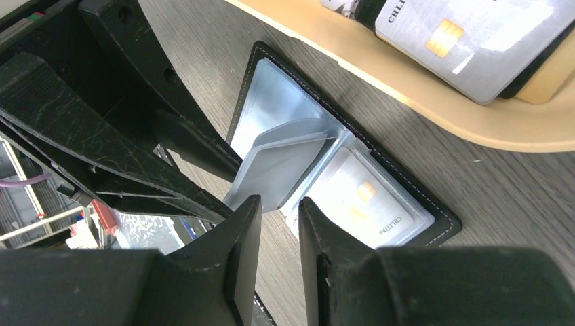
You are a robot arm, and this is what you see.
Swinging the camera to the right, is the tan tray at pixel (512, 125) lost from view later or earlier than the middle of the current shot? -> later
If the camera turned toward the tan tray at pixel (512, 125) and badly overshot, from which edge of the view would the tan tray at pixel (512, 125) leave, right or left? -> left
